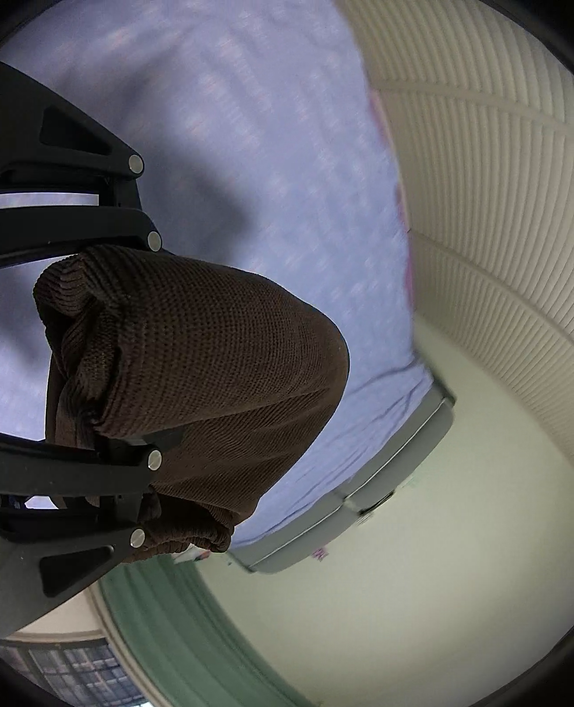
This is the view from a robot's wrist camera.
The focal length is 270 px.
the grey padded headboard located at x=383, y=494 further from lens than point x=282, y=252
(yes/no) yes
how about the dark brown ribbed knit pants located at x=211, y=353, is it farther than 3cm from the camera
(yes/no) yes
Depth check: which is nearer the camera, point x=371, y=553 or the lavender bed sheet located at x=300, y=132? lavender bed sheet located at x=300, y=132
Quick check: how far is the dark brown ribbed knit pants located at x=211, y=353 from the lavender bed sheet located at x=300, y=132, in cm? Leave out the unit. 37.0
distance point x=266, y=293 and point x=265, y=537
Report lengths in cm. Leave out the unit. 184.6
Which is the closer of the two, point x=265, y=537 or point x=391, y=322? point x=391, y=322
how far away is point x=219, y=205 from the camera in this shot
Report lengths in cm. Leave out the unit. 30.6
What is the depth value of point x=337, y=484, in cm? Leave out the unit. 132.5
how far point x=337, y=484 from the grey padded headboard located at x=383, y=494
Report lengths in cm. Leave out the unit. 42.4
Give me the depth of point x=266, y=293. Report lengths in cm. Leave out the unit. 10.1
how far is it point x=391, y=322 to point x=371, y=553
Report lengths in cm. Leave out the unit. 169.4
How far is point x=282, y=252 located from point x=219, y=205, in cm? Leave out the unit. 13.3
